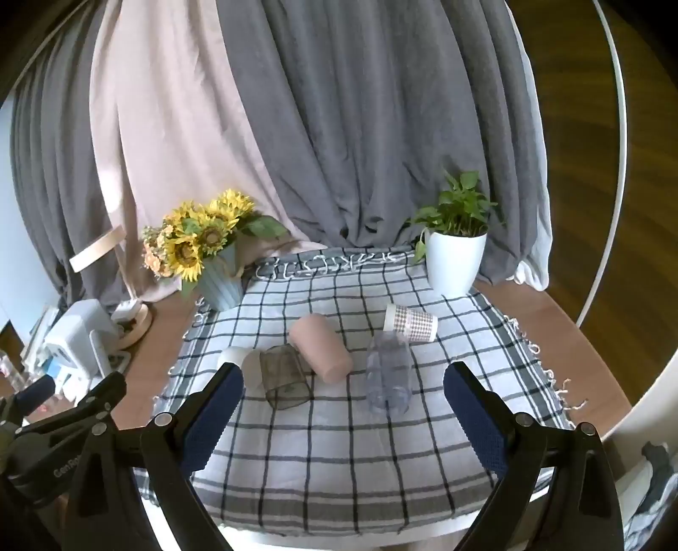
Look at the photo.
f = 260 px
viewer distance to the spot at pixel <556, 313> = 473mm
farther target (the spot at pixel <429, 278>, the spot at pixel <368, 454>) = the spot at pixel <429, 278>
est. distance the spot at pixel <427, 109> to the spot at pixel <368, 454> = 673mm
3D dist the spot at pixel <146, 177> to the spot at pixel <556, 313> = 1075mm
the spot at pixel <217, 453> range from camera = 307mm
